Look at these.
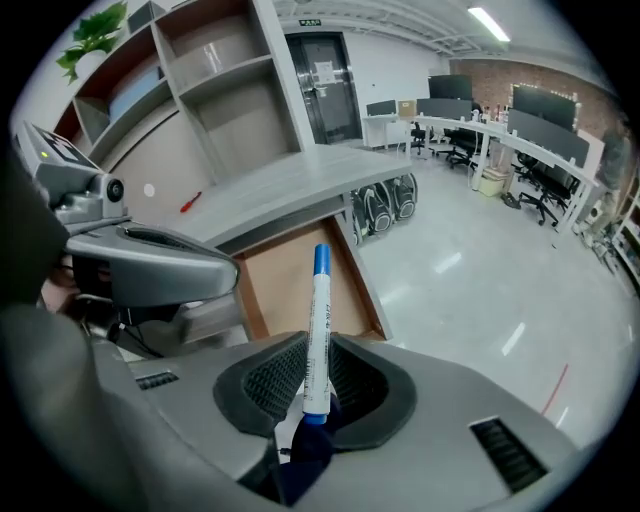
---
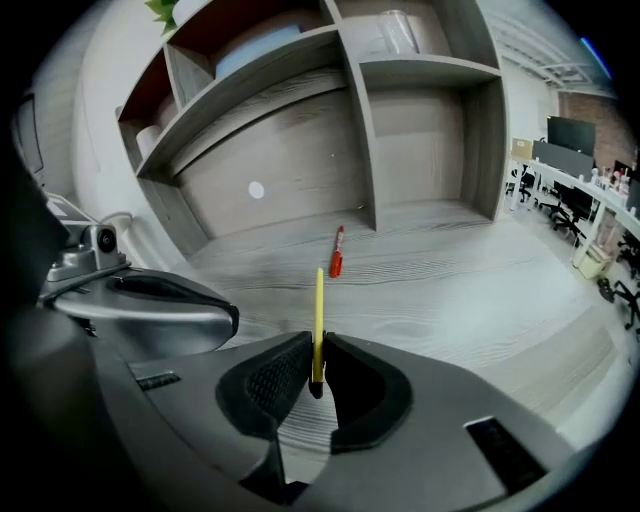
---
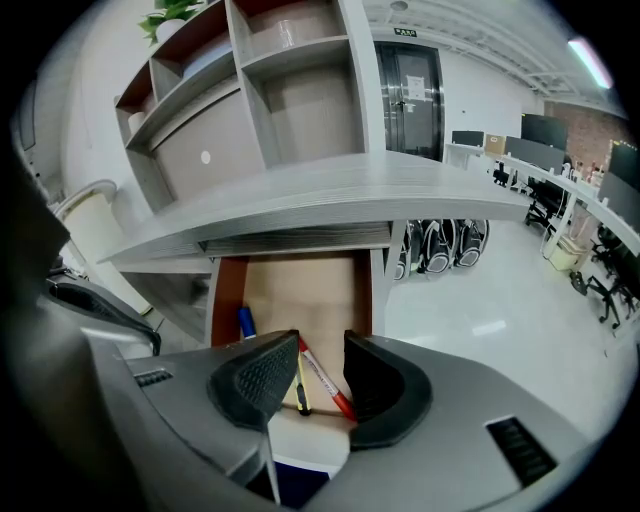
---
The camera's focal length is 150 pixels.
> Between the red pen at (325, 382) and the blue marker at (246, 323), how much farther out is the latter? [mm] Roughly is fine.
27
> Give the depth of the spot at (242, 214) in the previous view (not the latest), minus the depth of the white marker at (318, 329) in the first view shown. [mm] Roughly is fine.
340
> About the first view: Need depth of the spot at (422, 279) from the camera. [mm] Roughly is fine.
803
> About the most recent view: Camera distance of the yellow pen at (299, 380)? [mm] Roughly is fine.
156
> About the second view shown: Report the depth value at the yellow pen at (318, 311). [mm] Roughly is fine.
118
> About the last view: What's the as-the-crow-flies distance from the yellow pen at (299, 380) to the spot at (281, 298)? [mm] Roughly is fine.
109
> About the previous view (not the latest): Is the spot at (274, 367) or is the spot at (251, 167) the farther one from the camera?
spot at (251, 167)
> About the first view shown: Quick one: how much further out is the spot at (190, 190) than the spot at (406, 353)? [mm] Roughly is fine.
353
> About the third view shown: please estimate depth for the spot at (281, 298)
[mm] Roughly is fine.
194
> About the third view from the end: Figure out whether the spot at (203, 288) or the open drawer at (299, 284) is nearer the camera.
spot at (203, 288)
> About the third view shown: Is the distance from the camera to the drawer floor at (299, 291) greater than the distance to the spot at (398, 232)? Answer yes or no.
Yes.
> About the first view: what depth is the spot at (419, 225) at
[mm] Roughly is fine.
1088
